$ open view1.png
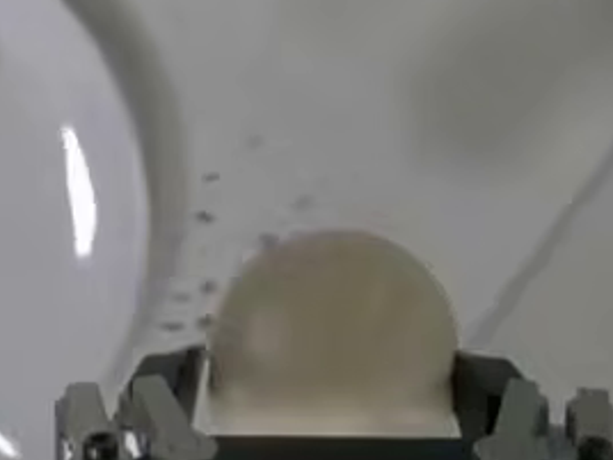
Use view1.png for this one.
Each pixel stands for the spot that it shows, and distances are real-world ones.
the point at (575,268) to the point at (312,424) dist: 33.4 cm
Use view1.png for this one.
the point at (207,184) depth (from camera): 40.9 cm
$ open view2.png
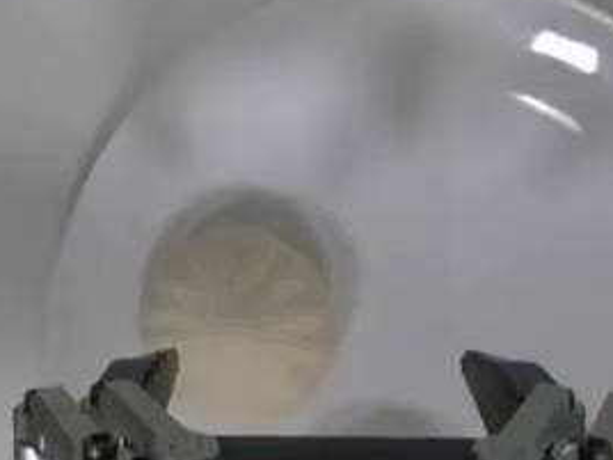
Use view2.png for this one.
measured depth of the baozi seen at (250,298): 28.2 cm
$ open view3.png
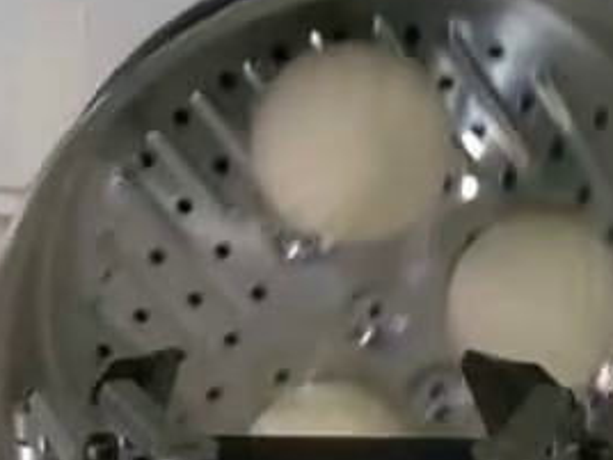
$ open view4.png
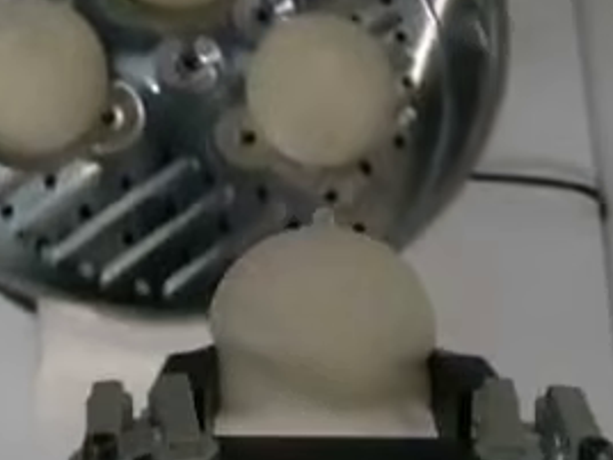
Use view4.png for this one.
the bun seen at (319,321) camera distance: 21.6 cm
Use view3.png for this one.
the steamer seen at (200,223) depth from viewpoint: 31.1 cm
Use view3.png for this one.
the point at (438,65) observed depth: 29.7 cm
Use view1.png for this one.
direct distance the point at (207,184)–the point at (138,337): 9.2 cm
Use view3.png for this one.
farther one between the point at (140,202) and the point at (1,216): the point at (140,202)
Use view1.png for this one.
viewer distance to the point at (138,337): 41.2 cm
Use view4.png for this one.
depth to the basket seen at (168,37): 39.6 cm
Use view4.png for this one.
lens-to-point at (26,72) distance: 33.3 cm
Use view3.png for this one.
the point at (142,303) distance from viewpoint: 32.2 cm
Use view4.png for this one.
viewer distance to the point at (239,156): 38.4 cm
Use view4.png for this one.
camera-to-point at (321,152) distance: 37.0 cm
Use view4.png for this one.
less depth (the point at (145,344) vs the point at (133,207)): the point at (145,344)
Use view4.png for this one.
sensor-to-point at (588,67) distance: 59.6 cm
